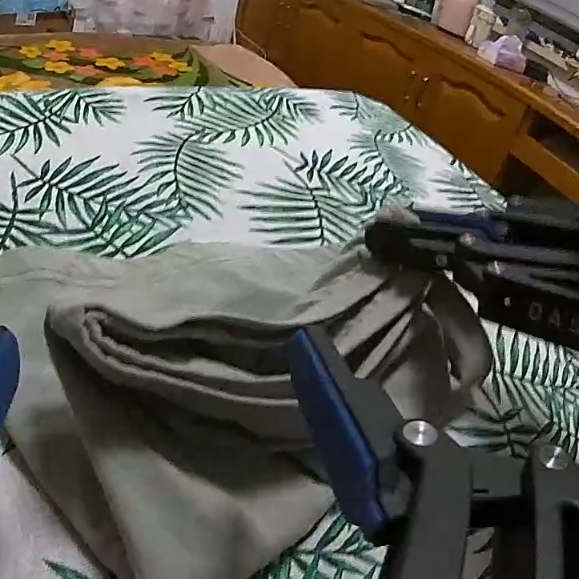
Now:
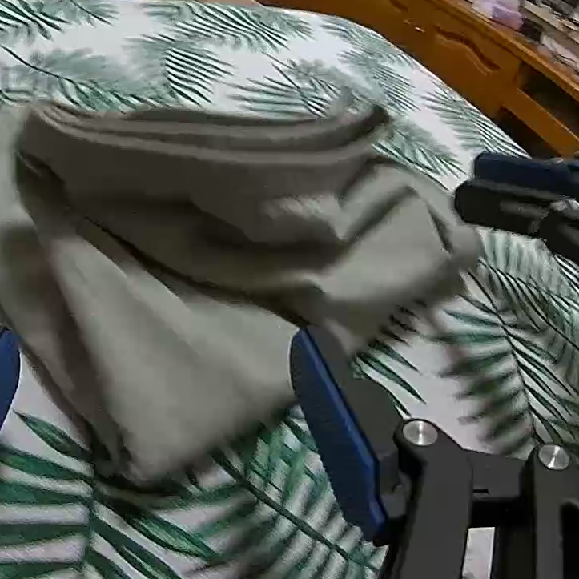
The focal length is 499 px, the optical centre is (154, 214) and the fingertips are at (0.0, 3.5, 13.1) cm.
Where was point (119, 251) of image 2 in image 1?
[137, 415]
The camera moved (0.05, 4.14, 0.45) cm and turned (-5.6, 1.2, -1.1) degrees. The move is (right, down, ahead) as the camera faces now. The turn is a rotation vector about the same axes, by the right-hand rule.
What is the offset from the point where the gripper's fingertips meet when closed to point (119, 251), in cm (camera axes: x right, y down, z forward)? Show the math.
Same point in image 1: (137, 415)
Lens distortion: too large to triangulate
Estimated depth: about 16.5 cm
Right of the camera = (x - centre x) * depth / focal length = (119 - 154) * 16.5 / 499 = -1.2 cm
Down from the camera = (y - centre y) * depth / focal length = (251 - 214) * 16.5 / 499 = 1.2 cm
Offset = (right, down, depth) - fingertips = (-1.2, 1.2, 16.5) - (0.0, 3.5, 13.1) = (-1.2, -2.3, 3.4) cm
Would the fingertips close on that exact spot? no
